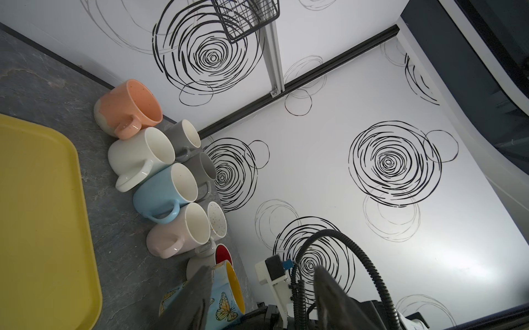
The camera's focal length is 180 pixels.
The gripper tips — how far from the blue mug @ <169, 190>? Measure in centimetres. Don't use digits. thirty centimetres
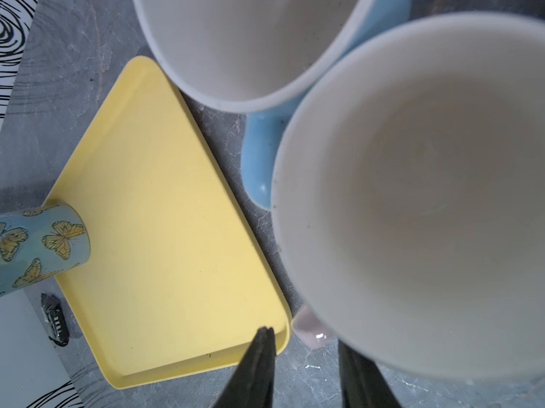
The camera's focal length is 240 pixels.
The gripper tips — how far from the yellow plastic tray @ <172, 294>? Measure in centimetres. Don't use digits. twenty-four centimetres
